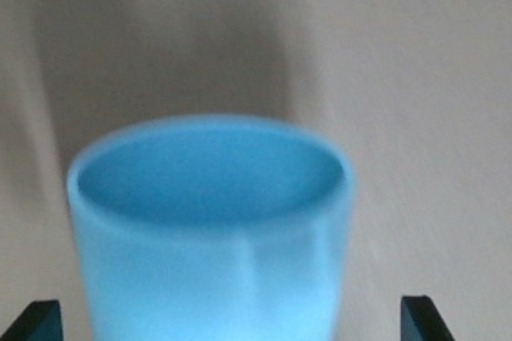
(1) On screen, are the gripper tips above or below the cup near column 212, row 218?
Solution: Below
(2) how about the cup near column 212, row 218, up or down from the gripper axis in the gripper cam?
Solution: Up
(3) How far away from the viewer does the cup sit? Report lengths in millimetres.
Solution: 188 millimetres
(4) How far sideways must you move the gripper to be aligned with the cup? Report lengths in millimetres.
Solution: 8 millimetres left
